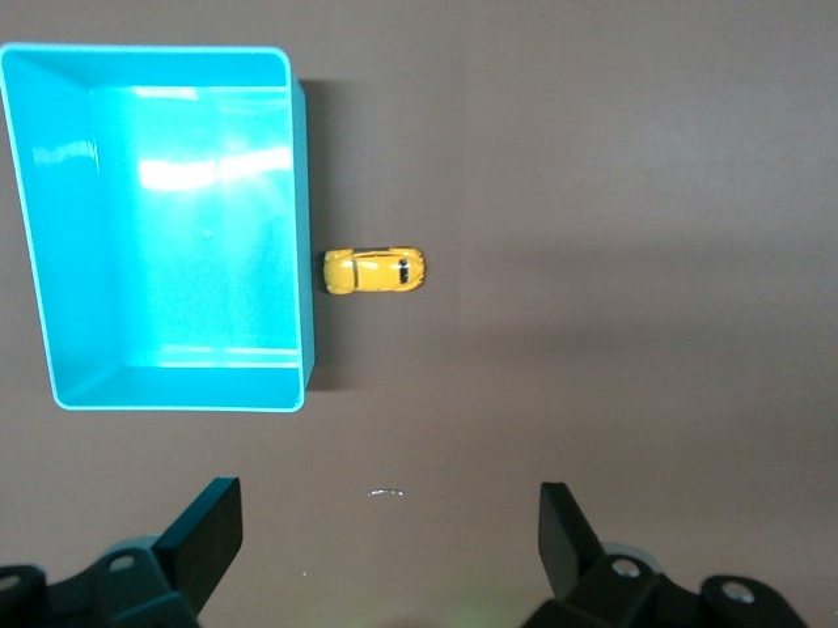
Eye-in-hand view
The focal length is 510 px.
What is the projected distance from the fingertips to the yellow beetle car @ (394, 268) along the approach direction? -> 37.7 centimeters
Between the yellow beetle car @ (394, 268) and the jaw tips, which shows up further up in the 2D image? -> the yellow beetle car @ (394, 268)
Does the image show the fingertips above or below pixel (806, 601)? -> above
